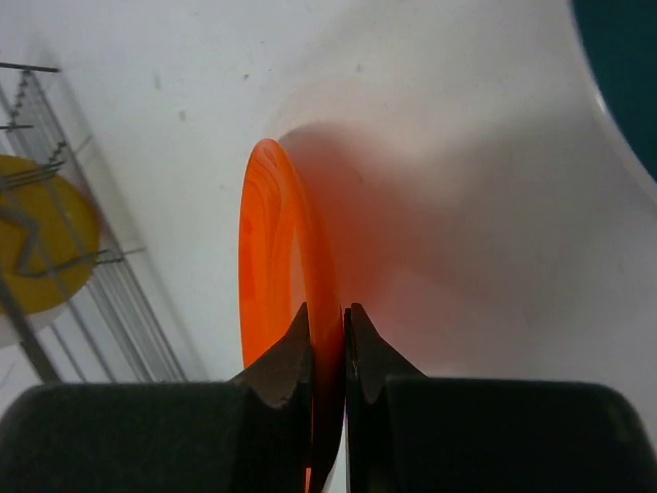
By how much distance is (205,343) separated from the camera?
35.8 centimetres

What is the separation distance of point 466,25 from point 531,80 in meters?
0.023

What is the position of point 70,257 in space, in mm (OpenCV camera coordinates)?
(-256, 8, 388)

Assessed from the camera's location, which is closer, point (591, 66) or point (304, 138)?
point (591, 66)

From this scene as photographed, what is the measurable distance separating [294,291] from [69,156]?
0.341m

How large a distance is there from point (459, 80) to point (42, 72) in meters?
0.397

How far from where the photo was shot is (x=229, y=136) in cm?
20.3

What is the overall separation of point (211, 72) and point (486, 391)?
198 mm

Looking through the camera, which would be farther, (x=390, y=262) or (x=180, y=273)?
(x=180, y=273)

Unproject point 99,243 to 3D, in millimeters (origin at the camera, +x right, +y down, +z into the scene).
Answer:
(-246, -6, 420)

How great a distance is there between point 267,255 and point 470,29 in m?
0.135

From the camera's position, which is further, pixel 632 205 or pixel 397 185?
pixel 397 185

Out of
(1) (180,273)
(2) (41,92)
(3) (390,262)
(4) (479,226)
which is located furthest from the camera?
(2) (41,92)

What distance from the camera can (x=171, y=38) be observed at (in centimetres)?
20.2

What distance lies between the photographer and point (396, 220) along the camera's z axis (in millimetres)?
152

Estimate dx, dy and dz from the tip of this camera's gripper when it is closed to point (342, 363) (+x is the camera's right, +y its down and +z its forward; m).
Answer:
(0.004, 0.007, -0.042)

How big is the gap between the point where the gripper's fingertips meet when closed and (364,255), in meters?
0.035

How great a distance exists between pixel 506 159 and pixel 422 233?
0.041 metres

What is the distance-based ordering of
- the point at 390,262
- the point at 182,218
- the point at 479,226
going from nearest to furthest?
1. the point at 479,226
2. the point at 390,262
3. the point at 182,218

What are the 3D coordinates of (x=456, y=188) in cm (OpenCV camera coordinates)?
(4.0, -2.0, 13.0)

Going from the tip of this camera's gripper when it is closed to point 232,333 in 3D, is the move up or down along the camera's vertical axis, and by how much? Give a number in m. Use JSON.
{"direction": "down", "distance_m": 0.041}

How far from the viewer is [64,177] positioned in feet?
1.300

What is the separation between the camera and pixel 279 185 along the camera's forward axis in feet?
0.552

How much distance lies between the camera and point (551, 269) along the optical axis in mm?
120

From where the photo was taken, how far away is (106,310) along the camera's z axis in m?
0.541

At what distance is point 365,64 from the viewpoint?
13.3 centimetres

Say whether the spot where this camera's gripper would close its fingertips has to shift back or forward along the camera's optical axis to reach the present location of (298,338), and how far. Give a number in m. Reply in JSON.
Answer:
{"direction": "back", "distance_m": 0.042}
